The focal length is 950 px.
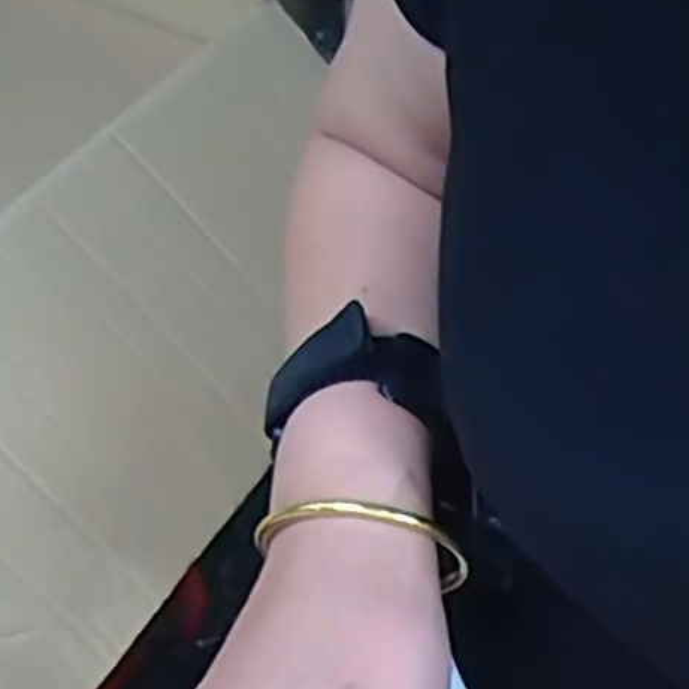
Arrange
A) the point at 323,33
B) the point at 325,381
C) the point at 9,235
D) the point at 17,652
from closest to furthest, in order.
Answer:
the point at 325,381 < the point at 17,652 < the point at 9,235 < the point at 323,33

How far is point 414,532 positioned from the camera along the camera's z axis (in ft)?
0.852

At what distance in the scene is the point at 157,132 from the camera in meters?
0.601

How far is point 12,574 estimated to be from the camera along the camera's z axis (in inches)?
18.10

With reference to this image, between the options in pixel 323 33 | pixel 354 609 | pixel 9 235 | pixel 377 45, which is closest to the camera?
pixel 354 609

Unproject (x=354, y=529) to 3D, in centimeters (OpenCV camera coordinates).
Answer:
(0.3, 5.0, 25.6)

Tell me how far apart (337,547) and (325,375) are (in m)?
0.064

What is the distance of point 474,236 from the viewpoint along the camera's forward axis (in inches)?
10.40

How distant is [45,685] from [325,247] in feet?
0.885

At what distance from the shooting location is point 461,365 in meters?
0.260

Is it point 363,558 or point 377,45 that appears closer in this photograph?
point 363,558

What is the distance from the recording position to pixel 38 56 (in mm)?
1006

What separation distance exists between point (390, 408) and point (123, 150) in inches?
14.02

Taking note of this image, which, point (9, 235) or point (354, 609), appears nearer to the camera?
point (354, 609)

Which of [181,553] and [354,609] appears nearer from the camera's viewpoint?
[354,609]

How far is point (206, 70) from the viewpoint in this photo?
2.113 ft

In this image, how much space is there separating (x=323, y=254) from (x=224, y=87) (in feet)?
1.086

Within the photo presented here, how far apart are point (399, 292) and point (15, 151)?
2.849 ft

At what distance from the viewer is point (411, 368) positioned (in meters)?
0.302

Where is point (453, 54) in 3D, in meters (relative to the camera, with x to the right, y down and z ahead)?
(0.029, -0.076, 0.258)

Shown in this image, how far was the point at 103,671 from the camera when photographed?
0.478m

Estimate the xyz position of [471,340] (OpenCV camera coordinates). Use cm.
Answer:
(3.4, -0.1, 26.1)
